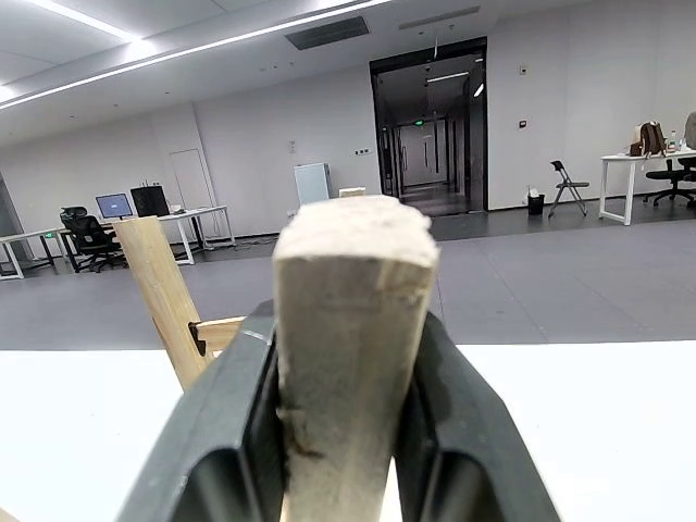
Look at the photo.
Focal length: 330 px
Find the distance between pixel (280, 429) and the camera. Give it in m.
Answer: 0.066
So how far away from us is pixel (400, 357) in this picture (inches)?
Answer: 2.4
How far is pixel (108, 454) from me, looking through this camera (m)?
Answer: 0.316
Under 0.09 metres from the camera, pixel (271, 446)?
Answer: yes
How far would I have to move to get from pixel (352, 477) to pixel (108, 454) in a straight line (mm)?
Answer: 358
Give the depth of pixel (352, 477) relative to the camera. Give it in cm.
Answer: 7.2
